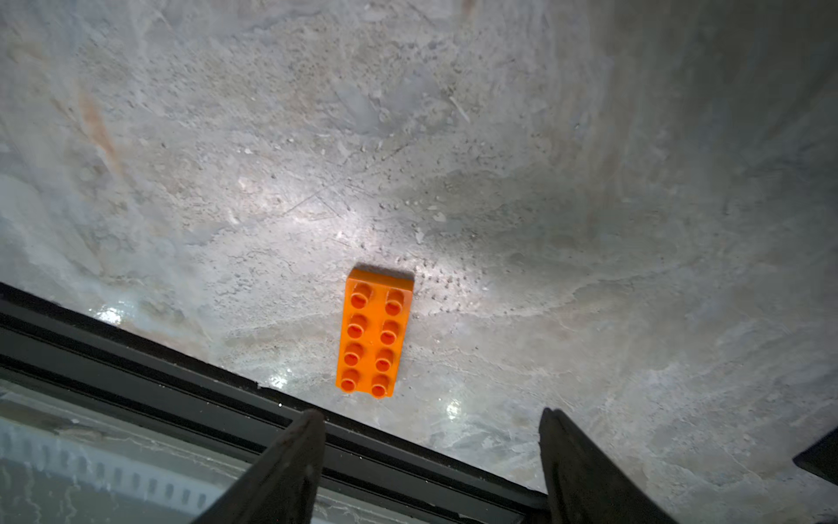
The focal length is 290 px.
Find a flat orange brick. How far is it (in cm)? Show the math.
Position in the image: (373, 334)
Edges: (360, 391), (383, 268)
Span in pixels = sqrt((383 - 360)^2 + (391 - 268)^2) = 125 px
Physical span: about 6.6 cm
Depth = focal length * physical span / span in pixels = 290 * 6.6 / 125 = 15.3 cm
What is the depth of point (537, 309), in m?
0.155
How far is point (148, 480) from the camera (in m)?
0.193
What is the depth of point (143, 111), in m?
0.119
